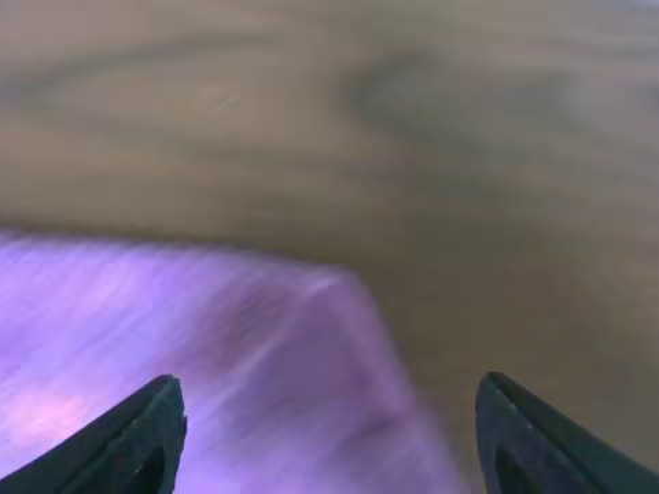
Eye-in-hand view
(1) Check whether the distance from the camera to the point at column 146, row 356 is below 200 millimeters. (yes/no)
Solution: Yes
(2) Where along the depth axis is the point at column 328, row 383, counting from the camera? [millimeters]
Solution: Depth: 155 millimeters.
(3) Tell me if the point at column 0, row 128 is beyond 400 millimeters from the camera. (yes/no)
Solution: No
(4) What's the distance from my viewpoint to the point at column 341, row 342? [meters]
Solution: Approximately 0.160 meters.
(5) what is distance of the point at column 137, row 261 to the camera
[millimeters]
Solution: About 155 millimeters from the camera.
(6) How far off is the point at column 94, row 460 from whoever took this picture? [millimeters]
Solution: Estimated at 61 millimeters.
